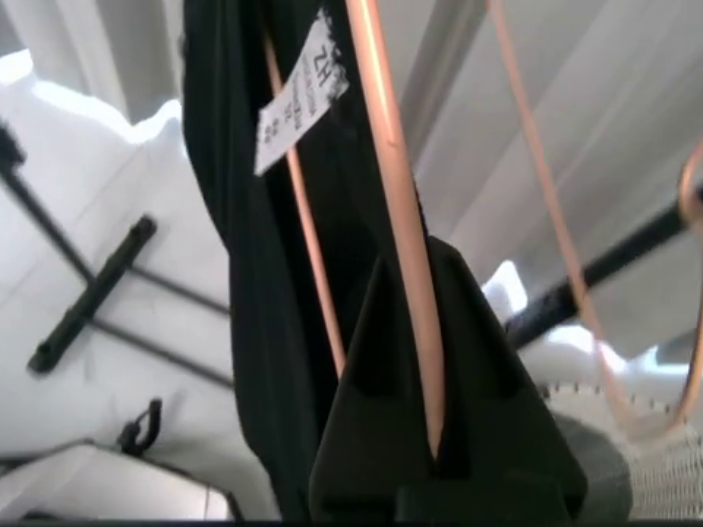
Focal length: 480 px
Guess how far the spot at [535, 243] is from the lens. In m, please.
It's about 0.971 m away.
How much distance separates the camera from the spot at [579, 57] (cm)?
That's 63.5 cm.
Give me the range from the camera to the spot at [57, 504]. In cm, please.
Looks like 68.5 cm.
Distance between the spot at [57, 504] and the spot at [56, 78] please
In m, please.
About 0.979 m.
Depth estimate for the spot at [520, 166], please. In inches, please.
I'd say 32.8 in.
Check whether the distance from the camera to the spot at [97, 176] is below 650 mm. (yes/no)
no
